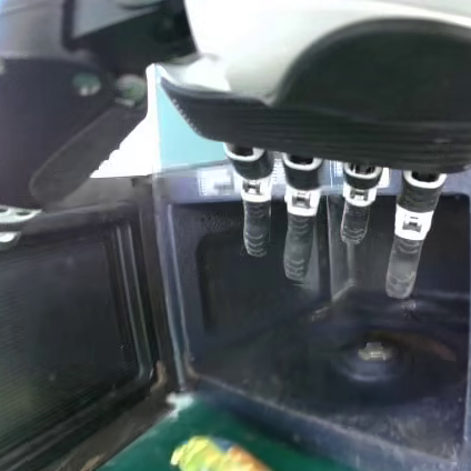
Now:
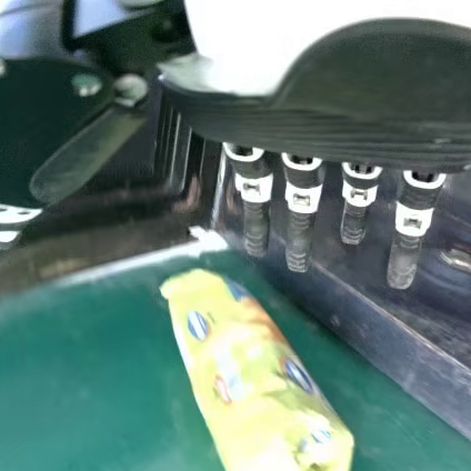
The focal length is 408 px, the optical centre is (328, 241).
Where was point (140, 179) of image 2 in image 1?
[121, 379]
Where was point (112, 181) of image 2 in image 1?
[102, 390]
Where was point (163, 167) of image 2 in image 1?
[134, 363]
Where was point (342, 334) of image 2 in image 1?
[304, 445]
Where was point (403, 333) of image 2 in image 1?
[342, 433]
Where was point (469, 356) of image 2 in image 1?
[388, 433]
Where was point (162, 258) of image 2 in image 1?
[155, 428]
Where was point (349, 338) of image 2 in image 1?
[310, 446]
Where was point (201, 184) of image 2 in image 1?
[164, 362]
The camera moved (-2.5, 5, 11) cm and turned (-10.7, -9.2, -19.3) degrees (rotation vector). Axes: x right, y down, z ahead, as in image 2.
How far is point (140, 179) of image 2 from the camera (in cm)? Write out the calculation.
Same point in image 1: (121, 379)
Lens distortion: too large to triangulate
Depth ≈ 28.9 cm
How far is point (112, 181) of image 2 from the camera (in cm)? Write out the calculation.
Same point in image 1: (102, 390)
Lens distortion: too large to triangulate
Depth ≈ 26.9 cm
